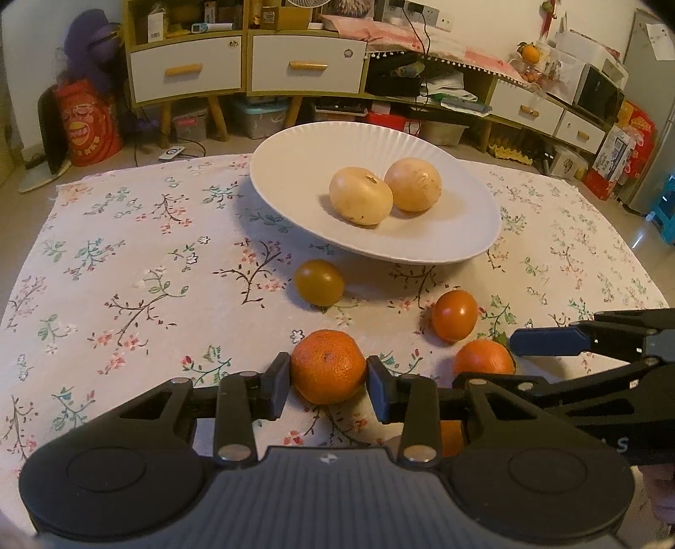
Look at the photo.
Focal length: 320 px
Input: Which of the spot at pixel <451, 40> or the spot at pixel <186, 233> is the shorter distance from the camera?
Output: the spot at pixel <186, 233>
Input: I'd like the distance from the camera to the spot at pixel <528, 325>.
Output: 20.3 centimetres
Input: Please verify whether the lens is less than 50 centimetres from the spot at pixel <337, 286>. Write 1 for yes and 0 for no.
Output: 1
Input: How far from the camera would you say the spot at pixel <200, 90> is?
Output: 79.1 centimetres
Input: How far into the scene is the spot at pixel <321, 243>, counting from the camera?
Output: 23.3 centimetres
